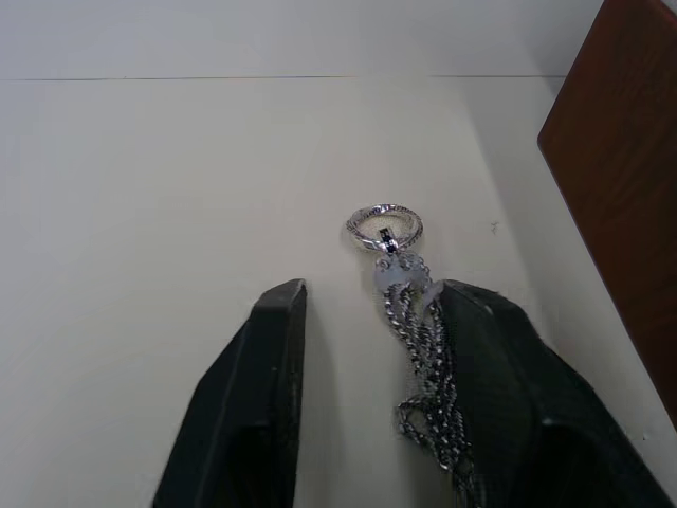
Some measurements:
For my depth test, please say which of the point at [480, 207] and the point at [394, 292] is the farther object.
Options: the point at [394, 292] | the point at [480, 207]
the point at [480, 207]
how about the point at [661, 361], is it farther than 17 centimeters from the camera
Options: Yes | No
No
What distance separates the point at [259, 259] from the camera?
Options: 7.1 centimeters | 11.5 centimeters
11.5 centimeters
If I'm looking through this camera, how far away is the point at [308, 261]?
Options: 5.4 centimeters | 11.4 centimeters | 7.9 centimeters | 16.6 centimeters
11.4 centimeters
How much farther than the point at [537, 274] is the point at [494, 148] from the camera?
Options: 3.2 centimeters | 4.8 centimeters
3.2 centimeters
